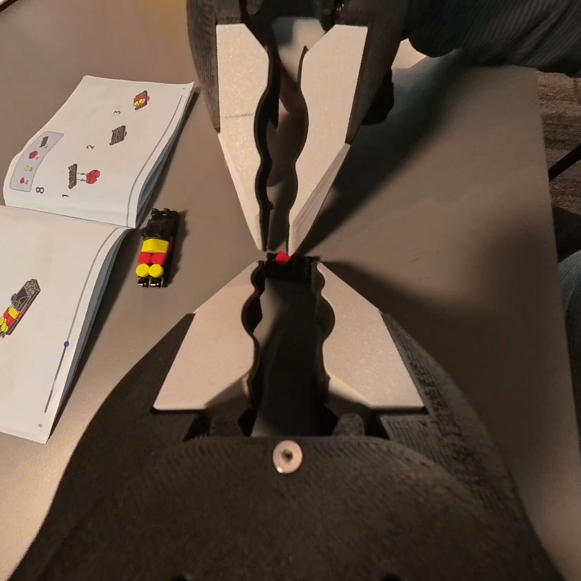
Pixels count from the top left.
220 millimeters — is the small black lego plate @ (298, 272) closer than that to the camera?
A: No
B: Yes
B
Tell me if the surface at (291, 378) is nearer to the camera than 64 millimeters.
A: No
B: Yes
A
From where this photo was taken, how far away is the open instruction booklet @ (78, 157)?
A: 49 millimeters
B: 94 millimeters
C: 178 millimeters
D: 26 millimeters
C
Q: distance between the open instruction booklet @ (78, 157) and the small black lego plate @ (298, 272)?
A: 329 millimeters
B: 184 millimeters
B
